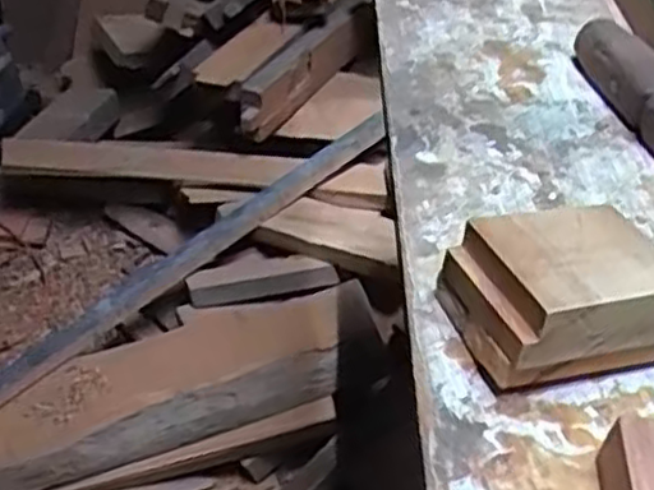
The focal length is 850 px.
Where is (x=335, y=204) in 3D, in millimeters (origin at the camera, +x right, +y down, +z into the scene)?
(14, -70, 1476)

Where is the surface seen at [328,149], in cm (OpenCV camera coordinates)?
(0.3, -16.8, 150.9)

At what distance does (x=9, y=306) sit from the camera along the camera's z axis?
144.1 cm

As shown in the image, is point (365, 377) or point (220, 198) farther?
point (220, 198)

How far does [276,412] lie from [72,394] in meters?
0.303

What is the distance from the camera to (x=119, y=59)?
5.762ft

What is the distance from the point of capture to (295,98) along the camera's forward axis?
5.263 ft

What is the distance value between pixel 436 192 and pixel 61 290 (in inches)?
41.26

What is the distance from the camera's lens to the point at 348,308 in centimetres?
124.1

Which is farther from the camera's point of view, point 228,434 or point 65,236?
point 65,236

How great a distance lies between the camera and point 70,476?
3.828ft

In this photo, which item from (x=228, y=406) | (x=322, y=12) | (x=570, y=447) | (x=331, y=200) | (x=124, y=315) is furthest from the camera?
(x=322, y=12)

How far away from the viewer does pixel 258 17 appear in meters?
1.658

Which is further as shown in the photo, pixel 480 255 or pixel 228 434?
pixel 228 434

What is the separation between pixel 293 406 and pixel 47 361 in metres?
0.381

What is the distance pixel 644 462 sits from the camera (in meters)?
0.396

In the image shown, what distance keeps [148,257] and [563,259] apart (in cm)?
117.4

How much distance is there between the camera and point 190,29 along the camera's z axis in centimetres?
164.8

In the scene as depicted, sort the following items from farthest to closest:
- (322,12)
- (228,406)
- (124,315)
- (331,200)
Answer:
(322,12) > (331,200) > (124,315) > (228,406)

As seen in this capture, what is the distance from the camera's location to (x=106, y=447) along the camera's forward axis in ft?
3.838

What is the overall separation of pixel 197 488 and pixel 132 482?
9.3 centimetres

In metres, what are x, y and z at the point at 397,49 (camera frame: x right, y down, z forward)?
(0.061, -0.169, 0.744)

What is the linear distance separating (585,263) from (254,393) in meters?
0.800
